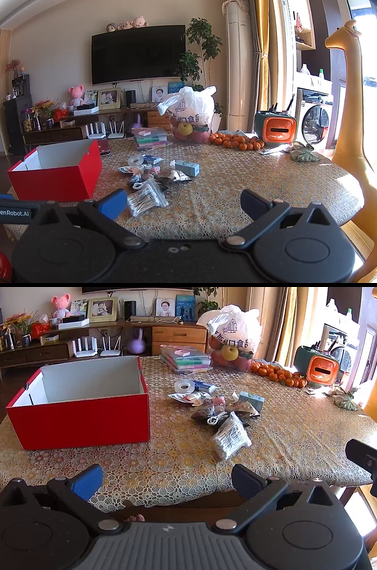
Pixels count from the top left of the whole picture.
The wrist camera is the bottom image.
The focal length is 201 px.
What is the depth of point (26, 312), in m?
1.707
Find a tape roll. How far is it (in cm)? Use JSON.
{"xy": [184, 386], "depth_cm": 59.0}
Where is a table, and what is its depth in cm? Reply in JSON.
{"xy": [289, 427], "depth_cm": 45.3}
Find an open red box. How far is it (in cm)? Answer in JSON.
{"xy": [81, 410], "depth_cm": 32.1}
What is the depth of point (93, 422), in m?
0.341
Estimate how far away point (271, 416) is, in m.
0.488
